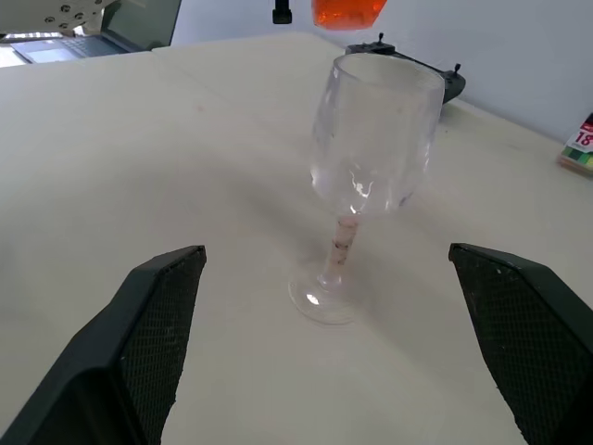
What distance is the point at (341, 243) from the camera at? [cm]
It's roughly 25.2 cm from the lens.
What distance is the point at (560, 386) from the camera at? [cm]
It's roughly 6.2 cm from the lens.
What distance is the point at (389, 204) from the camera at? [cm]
It's roughly 20.4 cm from the lens.
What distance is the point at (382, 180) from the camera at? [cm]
It's roughly 19.5 cm from the lens.
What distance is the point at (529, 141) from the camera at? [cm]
It's roughly 55.8 cm from the lens.
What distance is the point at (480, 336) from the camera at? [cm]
It's roughly 8.8 cm from the lens.
